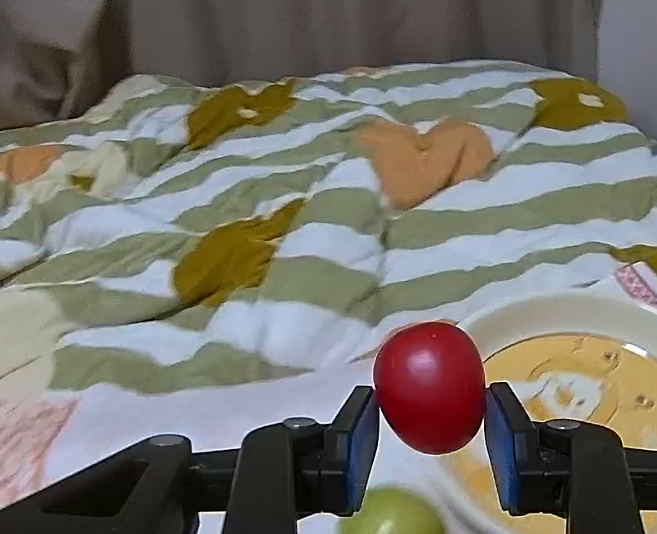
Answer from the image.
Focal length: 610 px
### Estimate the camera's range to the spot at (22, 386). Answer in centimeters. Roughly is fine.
69

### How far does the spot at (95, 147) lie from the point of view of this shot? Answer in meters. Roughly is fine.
1.08

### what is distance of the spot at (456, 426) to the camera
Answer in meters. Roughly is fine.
0.14

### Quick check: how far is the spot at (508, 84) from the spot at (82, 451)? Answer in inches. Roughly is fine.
40

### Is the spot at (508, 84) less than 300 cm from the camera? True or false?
true

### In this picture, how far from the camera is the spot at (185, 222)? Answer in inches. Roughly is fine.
35

